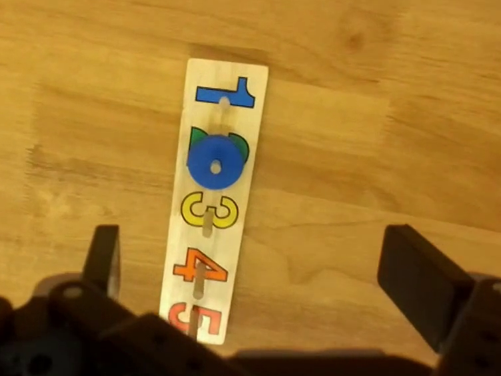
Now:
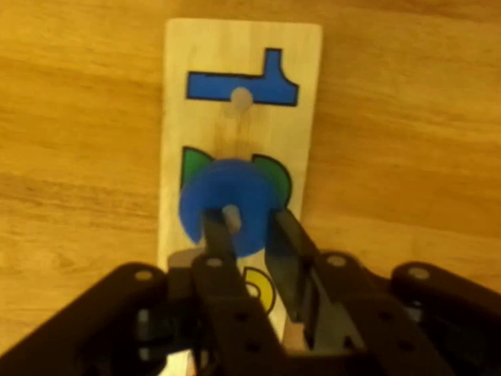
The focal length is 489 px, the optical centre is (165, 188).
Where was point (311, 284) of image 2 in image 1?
on the gripper
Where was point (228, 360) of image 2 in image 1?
on the gripper
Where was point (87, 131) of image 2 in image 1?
[125, 136]
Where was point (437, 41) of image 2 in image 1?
[313, 98]
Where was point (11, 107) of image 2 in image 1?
[81, 121]
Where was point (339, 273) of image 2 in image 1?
on the gripper
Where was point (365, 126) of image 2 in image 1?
[277, 140]
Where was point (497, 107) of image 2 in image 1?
[343, 133]
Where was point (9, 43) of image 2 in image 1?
[84, 86]
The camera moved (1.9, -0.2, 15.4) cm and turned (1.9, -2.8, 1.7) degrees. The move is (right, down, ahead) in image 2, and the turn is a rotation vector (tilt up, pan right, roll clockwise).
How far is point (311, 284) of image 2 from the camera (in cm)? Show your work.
Same point in image 1: it moves with the camera, so can't triangulate
Depth by eye ≈ 13.1 cm
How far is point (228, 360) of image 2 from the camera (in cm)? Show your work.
Same point in image 1: it moves with the camera, so can't triangulate
Depth by eye ≈ 8.4 cm
